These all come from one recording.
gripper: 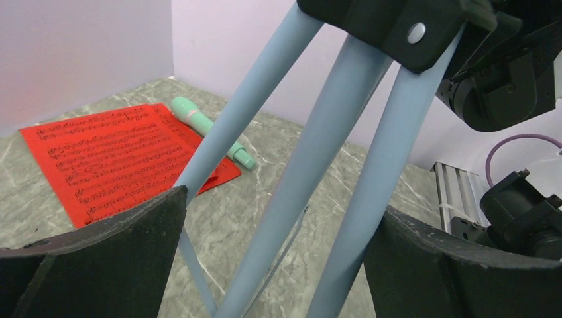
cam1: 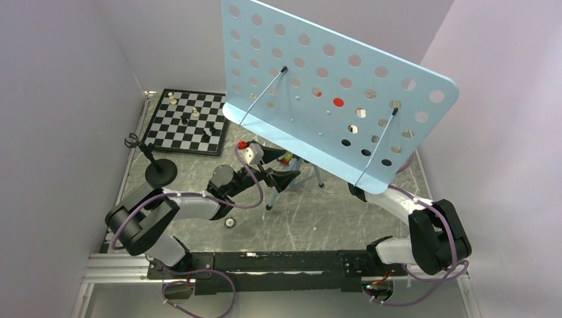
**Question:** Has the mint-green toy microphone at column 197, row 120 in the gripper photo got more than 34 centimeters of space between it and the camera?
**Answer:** Yes.

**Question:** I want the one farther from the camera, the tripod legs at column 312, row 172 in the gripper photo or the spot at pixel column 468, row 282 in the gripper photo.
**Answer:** tripod legs at column 312, row 172 in the gripper photo

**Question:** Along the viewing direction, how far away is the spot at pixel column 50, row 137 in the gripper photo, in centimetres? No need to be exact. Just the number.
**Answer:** 46

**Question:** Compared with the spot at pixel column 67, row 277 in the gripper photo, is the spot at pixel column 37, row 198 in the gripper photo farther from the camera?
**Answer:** Yes.

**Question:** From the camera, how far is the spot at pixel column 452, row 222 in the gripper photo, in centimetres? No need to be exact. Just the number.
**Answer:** 48

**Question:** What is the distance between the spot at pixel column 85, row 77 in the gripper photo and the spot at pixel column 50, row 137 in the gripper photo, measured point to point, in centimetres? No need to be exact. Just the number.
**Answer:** 16

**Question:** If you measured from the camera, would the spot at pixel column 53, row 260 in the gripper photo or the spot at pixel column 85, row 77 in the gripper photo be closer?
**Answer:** spot at pixel column 53, row 260 in the gripper photo

